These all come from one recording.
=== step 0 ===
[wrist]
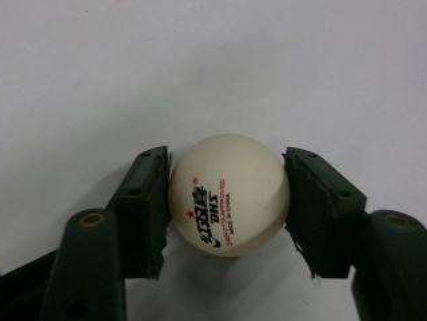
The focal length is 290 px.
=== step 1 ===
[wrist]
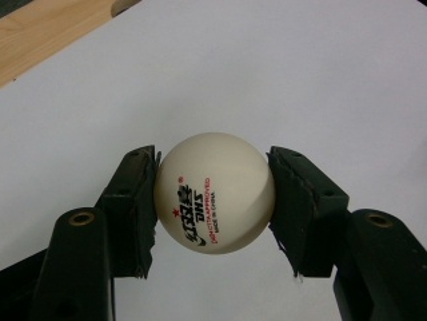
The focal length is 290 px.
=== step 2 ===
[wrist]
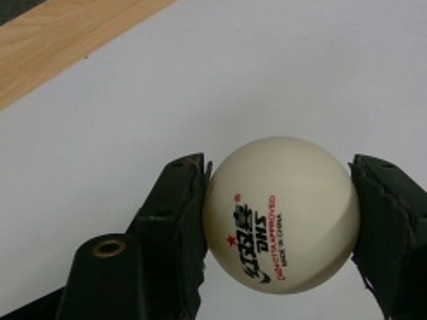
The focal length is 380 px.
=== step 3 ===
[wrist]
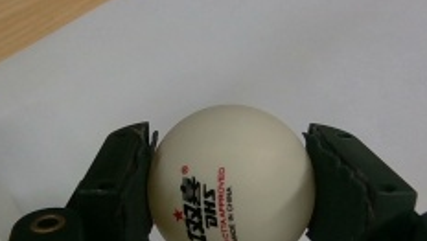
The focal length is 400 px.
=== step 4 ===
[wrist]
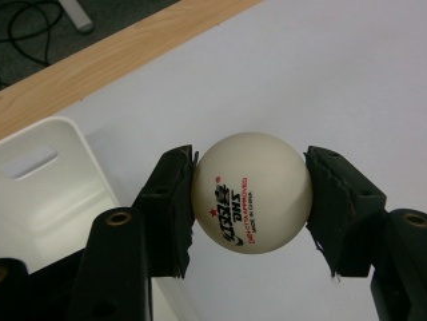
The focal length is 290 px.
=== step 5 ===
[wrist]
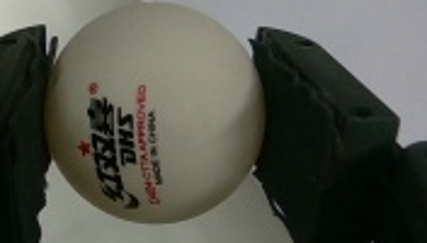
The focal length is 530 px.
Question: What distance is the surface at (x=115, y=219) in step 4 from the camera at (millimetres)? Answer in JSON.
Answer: {"answer_mm": 73}

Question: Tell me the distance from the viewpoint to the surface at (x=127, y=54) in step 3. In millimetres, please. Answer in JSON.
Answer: {"answer_mm": 333}

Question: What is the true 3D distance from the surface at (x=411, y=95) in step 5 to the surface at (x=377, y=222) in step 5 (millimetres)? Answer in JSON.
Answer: {"answer_mm": 202}

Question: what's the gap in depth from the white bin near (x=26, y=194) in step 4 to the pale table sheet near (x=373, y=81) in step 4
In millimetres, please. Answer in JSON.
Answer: {"answer_mm": 79}

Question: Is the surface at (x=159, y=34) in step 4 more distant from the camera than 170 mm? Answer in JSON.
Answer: {"answer": true}

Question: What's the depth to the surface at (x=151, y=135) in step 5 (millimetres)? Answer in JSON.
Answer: {"answer_mm": 82}

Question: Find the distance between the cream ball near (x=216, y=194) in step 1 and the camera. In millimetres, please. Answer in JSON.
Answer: {"answer_mm": 82}

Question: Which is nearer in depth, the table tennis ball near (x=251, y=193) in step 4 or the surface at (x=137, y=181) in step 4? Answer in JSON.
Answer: {"answer": "table tennis ball near (x=251, y=193) in step 4"}

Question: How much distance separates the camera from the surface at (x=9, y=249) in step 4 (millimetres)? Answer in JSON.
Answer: {"answer_mm": 244}

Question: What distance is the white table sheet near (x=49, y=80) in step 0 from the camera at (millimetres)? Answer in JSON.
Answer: {"answer_mm": 127}

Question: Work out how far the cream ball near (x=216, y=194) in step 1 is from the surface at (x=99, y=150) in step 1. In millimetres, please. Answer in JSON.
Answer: {"answer_mm": 185}

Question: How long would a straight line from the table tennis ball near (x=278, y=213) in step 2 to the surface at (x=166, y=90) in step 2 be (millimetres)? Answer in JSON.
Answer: {"answer_mm": 233}

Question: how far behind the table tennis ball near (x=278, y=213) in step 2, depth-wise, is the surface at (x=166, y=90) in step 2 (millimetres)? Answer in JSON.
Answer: {"answer_mm": 218}

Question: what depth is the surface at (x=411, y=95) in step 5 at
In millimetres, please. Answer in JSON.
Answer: {"answer_mm": 274}

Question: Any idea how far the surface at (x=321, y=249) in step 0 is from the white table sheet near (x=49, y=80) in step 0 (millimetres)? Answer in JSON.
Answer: {"answer_mm": 128}

